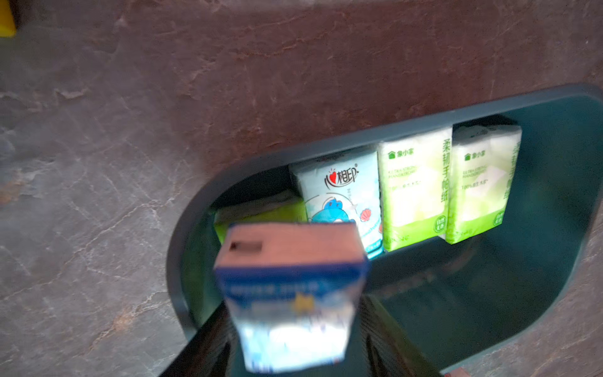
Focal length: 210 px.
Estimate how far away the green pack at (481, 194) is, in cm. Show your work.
Actual size: about 7.6 cm
Edges: (479, 233), (487, 126)
Apparent size = sqrt((487 - 479)^2 + (233 - 126)^2) = 107 px
Distance = focal length * actual size / apparent size = 210 * 7.6 / 107 = 14.9 cm
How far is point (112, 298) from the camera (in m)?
0.146
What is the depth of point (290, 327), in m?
0.077
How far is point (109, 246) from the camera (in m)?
0.135
